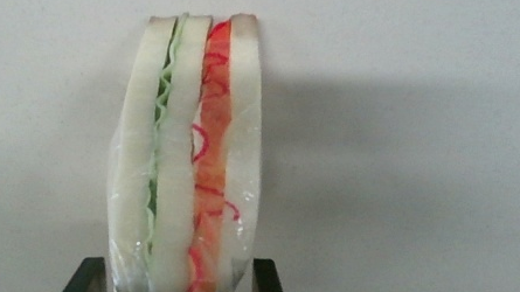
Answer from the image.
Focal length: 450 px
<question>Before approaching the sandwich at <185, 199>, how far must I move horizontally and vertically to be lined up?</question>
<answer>Adjust 0.3 cm right and 3.5 cm up.</answer>
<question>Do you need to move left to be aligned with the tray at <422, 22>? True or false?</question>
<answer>false</answer>
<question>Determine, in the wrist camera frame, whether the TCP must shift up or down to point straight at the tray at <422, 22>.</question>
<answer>Up.</answer>
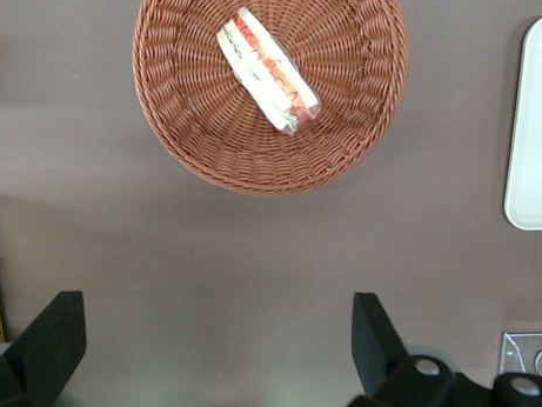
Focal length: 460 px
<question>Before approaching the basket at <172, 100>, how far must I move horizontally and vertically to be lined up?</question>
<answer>Adjust 8.3 cm left and 5.1 cm up.</answer>
